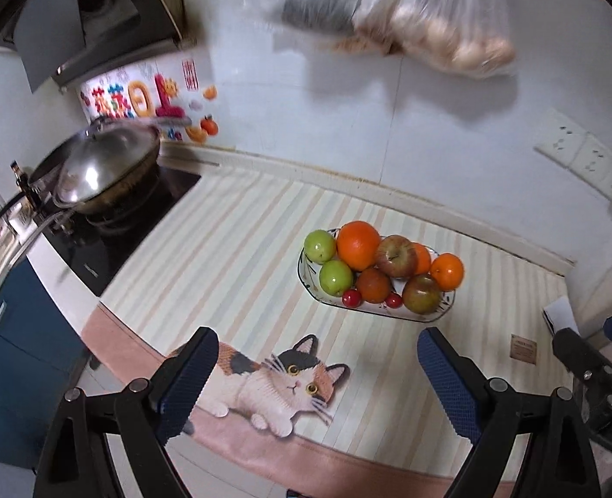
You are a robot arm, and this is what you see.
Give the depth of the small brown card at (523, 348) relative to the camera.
35.0 centimetres
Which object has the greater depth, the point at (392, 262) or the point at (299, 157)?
the point at (299, 157)
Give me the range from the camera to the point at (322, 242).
42.5 centimetres
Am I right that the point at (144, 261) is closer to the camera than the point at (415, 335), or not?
no
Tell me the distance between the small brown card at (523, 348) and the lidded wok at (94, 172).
93.5 centimetres
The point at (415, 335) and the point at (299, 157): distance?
44.2 centimetres
